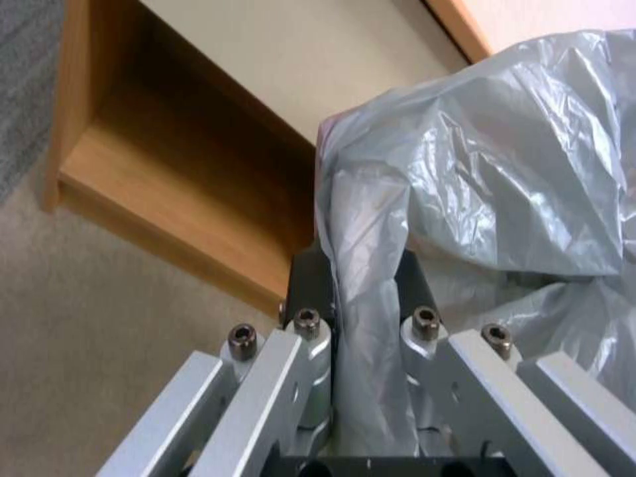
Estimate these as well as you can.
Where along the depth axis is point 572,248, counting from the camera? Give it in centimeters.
13.2 centimeters
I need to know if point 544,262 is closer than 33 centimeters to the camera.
Yes
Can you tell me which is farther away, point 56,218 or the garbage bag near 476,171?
Point 56,218
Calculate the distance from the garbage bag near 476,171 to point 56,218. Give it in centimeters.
50.0 centimeters
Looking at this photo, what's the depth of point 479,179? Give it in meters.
0.128 meters
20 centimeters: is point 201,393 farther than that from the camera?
No
